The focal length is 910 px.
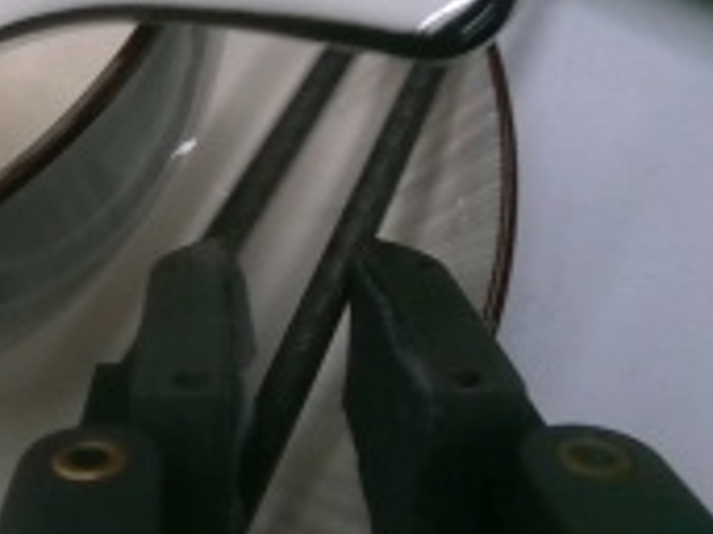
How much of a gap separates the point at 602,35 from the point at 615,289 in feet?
0.167

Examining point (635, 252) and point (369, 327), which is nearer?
point (369, 327)

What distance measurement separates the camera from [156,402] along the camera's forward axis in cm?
7.2

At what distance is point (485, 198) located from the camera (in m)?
0.124

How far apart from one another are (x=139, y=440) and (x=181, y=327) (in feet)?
0.052

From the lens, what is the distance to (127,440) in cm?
6.8

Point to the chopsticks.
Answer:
[339, 248]

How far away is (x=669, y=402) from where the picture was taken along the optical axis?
0.478ft

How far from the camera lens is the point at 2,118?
140mm

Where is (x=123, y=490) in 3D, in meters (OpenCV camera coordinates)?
(-0.017, 0.016, 0.063)

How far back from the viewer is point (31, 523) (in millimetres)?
59

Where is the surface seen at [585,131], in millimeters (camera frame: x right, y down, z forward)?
(39, -24, 166)

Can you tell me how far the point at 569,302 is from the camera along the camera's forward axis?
0.152 metres

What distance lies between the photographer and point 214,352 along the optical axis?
78 mm

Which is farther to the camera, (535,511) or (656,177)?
(656,177)

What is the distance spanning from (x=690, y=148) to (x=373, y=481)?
0.342 ft

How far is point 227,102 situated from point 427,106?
37 millimetres

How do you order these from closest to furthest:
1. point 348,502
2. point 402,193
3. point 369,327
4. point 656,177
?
point 369,327 → point 348,502 → point 402,193 → point 656,177
